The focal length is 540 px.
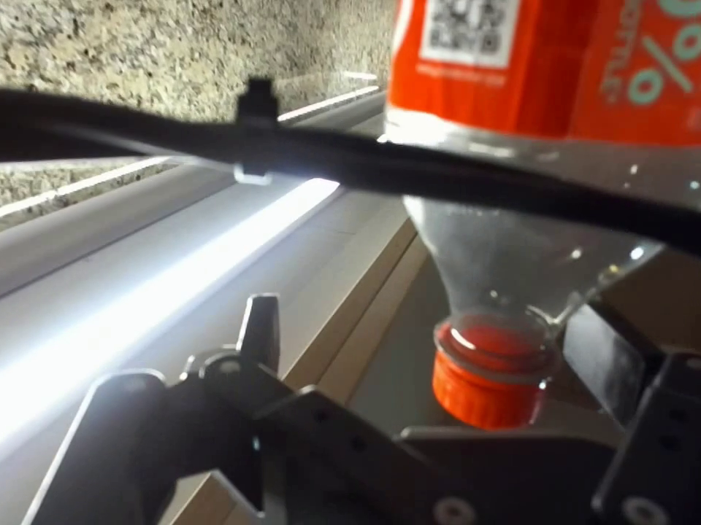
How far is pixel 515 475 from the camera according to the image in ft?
0.29

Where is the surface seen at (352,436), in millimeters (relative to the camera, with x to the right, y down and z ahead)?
(0, 28, 87)

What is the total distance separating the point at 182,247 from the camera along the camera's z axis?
0.48 meters

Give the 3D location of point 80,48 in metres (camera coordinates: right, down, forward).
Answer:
(-0.220, -0.175, 0.426)

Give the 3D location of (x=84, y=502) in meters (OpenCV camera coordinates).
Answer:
(-0.039, 0.035, 0.077)

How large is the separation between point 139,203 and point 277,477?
1.549 ft

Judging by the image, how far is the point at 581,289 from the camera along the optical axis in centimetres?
13.2

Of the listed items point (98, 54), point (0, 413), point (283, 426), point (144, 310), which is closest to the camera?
point (283, 426)

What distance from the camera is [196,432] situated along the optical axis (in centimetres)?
11.1

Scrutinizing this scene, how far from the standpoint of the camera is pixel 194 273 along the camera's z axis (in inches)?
17.43

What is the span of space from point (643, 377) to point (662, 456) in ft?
0.16

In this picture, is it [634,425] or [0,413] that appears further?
[0,413]

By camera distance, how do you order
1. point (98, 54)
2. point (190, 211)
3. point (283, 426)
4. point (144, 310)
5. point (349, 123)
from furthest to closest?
point (349, 123) > point (190, 211) > point (98, 54) > point (144, 310) > point (283, 426)

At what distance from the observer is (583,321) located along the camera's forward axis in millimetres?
154

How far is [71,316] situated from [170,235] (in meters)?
0.15

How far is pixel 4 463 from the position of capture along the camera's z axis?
0.864ft

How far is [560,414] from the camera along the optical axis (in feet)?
6.25

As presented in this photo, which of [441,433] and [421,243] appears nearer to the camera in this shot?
[441,433]

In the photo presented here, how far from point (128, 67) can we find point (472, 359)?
0.46 m

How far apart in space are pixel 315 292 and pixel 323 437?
0.35m

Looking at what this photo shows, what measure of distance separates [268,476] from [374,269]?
0.29 m

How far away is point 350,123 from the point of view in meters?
1.02

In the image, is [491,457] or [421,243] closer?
[491,457]
